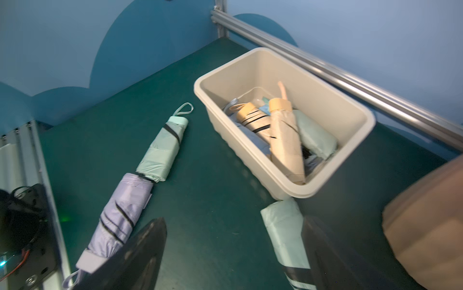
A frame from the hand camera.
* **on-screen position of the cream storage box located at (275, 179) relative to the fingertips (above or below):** above
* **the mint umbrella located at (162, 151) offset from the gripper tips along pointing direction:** 27 centimeters
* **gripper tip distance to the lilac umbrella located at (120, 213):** 32 centimeters
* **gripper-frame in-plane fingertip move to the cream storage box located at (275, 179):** right: 6 centimeters / down: 7 centimeters
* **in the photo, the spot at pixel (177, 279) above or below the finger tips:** below
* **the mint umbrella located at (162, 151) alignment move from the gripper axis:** left: 17 centimeters / down: 11 centimeters
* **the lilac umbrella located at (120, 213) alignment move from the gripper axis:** left: 21 centimeters / down: 17 centimeters
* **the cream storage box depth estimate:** 24 centimeters
